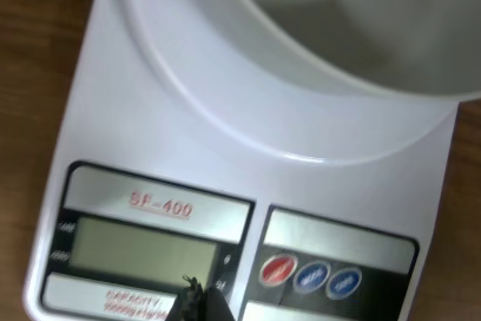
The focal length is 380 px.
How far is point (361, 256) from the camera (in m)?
0.154
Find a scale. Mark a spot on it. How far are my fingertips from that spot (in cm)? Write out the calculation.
Where the fingertips would meet: at (204, 308), depth ≈ 9.5 cm
Scale: at (237, 179), depth ≈ 14.2 cm
Forward = object depth − fingertip depth = 14.2 − 9.5 = 4.7 cm
Right of the fingertips ≈ 1.2 cm
Down from the fingertips ≈ -3.1 cm
Total distance = √(forward² + right² + down²) = √(4.7² + 1.2² + (-3.1)²) = 5.8 cm
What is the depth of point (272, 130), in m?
0.130
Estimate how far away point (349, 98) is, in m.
0.131
